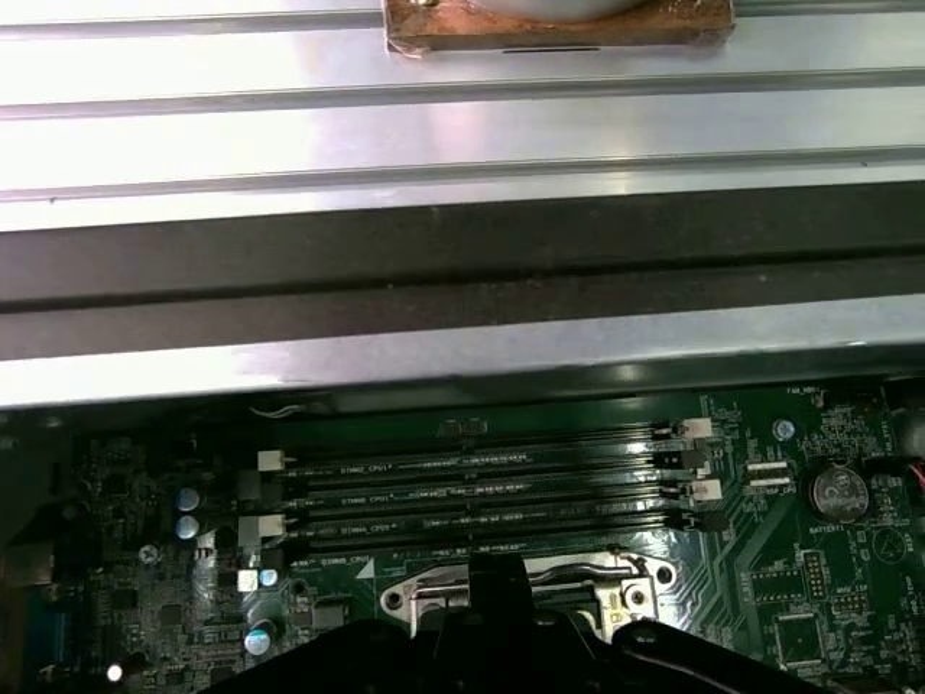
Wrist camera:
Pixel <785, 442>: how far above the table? 1.0 inches.
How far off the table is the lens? 9.2 inches.
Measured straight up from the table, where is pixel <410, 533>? 1.1 inches.
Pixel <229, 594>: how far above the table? 1.1 inches.
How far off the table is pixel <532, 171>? 0.0 inches.
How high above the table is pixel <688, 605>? 1.1 inches.
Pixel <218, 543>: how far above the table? 1.1 inches.
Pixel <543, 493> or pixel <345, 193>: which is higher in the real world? Pixel <543, 493>.
